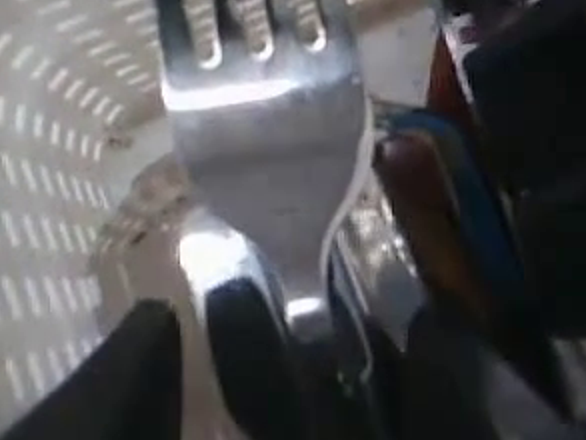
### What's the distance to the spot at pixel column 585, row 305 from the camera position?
12.2 cm.

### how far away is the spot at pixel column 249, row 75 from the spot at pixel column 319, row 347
~3.5 cm

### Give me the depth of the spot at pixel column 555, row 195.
Around 11.7 cm.

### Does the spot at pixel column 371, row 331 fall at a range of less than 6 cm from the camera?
no

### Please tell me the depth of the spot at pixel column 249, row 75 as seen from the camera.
11.0 cm from the camera.

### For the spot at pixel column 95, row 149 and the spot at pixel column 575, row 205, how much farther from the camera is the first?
Estimated 7.1 cm.

